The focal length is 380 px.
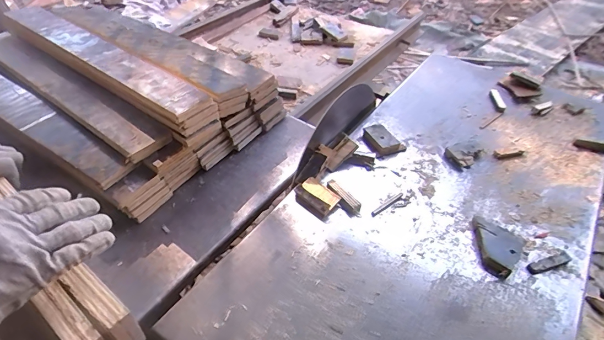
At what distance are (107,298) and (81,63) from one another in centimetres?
40.1

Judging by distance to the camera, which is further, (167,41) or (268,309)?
(167,41)

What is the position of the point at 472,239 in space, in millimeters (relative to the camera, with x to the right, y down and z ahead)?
(230, 94, 510)

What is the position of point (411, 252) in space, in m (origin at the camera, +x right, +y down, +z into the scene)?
(0.143, 0.108, 0.494)

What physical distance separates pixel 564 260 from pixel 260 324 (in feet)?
1.295

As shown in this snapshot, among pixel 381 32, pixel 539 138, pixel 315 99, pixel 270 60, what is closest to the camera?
pixel 539 138

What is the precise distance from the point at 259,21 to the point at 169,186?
2.611 ft

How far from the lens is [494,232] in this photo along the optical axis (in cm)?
50.5

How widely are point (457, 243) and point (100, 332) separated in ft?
1.406

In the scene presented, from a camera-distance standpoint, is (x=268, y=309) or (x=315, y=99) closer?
(x=268, y=309)

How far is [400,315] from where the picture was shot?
1.413 feet

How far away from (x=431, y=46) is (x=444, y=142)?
2.017m

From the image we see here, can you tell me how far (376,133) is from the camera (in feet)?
2.123

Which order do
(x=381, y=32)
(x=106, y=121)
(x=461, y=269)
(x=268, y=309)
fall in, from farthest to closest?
(x=381, y=32) → (x=106, y=121) → (x=461, y=269) → (x=268, y=309)

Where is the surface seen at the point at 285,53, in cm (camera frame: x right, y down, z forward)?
(-4.6, -31.5, 102.7)

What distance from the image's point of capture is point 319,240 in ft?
1.656

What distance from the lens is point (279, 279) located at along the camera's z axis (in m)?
0.464

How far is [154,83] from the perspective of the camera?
544 millimetres

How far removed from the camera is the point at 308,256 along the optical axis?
0.487m

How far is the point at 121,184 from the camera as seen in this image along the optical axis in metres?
0.489

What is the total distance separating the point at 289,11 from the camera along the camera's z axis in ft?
3.977

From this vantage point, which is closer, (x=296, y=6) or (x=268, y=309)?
(x=268, y=309)

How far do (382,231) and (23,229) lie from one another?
1.307ft
